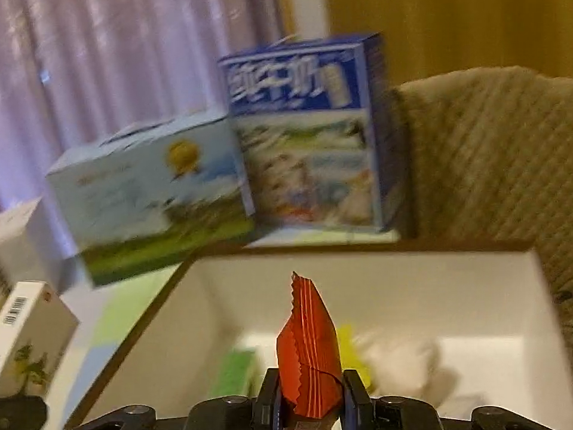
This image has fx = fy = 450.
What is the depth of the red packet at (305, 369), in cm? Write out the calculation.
Physical size ≈ 1.8 cm
Endpoints: (279, 371), (341, 368)
Size in the image = √((341 - 279)² + (371 - 368)²) = 62 px
Distance from the camera = focal length × physical size / size in the image = 450 × 1.8 / 62 = 13.1 cm
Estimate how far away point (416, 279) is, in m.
0.421
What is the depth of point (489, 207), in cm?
74.9
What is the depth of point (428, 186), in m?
0.725
